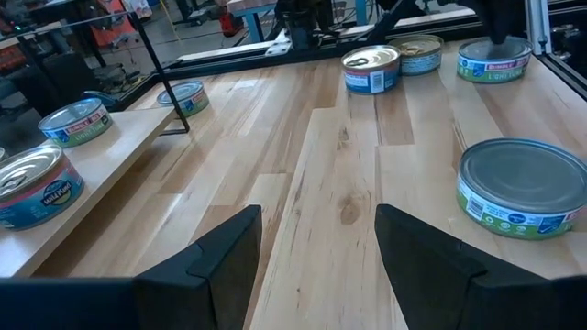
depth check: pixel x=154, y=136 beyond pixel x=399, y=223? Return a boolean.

True

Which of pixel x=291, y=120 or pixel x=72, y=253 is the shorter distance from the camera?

Pixel x=72, y=253

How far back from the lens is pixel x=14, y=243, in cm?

About 27.0 centimetres

